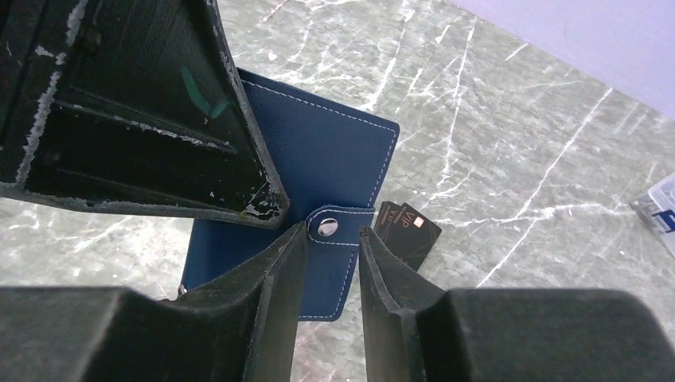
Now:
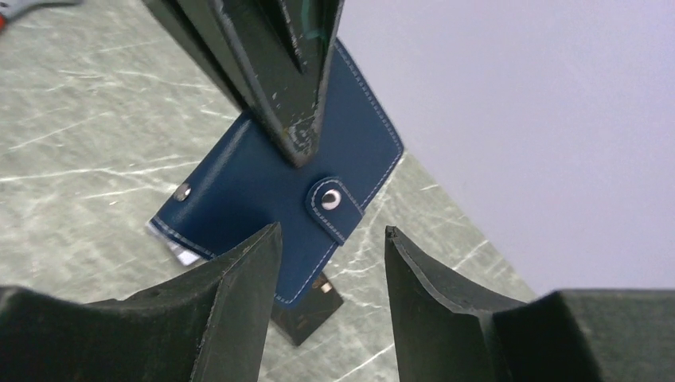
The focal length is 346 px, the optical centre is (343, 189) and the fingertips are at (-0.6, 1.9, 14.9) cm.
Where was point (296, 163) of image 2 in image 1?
[271, 228]
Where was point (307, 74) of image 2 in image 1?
[237, 151]
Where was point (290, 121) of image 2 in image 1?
[243, 202]
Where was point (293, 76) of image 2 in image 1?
[220, 165]
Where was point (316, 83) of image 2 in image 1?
[251, 152]
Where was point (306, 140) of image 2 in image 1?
[270, 206]
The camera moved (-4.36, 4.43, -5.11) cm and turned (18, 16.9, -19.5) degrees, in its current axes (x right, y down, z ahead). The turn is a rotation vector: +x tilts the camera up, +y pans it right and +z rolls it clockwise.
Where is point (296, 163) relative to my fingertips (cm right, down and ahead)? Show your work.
Match in image 1: (271, 228)
Lens distortion: small
With the camera's turn undone = (271, 228) rotated by (-18, -16.9, 19.5) degrees = (111, 304)
Disparity in x = 111 − 296 = -185 px
Pixels from centre = 111 − 343 = -232 px
Depth = (focal length × move right − pixels from centre × move ahead) ÷ disparity = (346 × (-4.36) − (-232) × (-5.11)) ÷ (-185) = (-1508.56 − 1185.52) ÷ (-185) = -2694.08 ÷ (-185) = 14.6 cm
Right of the camera = (x − centre x) × depth ÷ focal length = (296 − 343) × 14.6 ÷ 346 = -2.0 cm
Down from the camera = (y − centre y) × depth ÷ focal length = (163 − 189) × 14.6 ÷ 346 = -1.1 cm
From the fingertips = (right, down, depth) − fingertips = (-2.0, -1.1, 14.6) − (-0.6, 1.9, 14.9) = (-1.4, -3.0, -0.3) cm
Between the fingers? no
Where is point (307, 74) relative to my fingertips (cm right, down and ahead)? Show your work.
Match in image 1: (237, 151)
Lens distortion: small
With the camera's turn undone = (237, 151) rotated by (-18, -16.9, 19.5) degrees = (115, 204)
Disparity in x = 115 − 307 = -192 px
Pixels from centre = 115 − 343 = -228 px
Depth = (focal length × move right − pixels from centre × move ahead) ÷ disparity = (346 × (-4.36) − (-228) × (-5.11)) ÷ (-192) = (-1508.56 − 1165.08) ÷ (-192) = -2673.64 ÷ (-192) = 13.9 cm
Right of the camera = (x − centre x) × depth ÷ focal length = (307 − 343) × 13.9 ÷ 346 = -1.4 cm
Down from the camera = (y − centre y) × depth ÷ focal length = (74 − 189) × 13.9 ÷ 346 = -4.6 cm
From the fingertips = (right, down, depth) − fingertips = (-1.4, -4.6, 13.9) − (-0.6, 1.9, 14.9) = (-0.8, -6.5, -1.0) cm
Between the fingers? no
